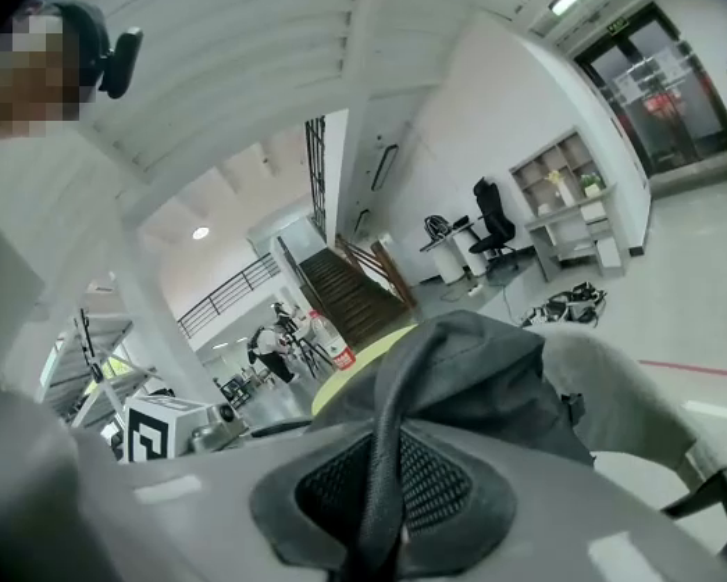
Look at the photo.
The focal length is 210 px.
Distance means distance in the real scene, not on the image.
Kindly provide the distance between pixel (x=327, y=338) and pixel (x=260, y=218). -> My estimate is 768.0 centimetres.
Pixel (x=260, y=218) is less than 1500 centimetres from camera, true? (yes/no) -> Yes
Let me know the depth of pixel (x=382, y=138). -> Roughly 296.6 centimetres.
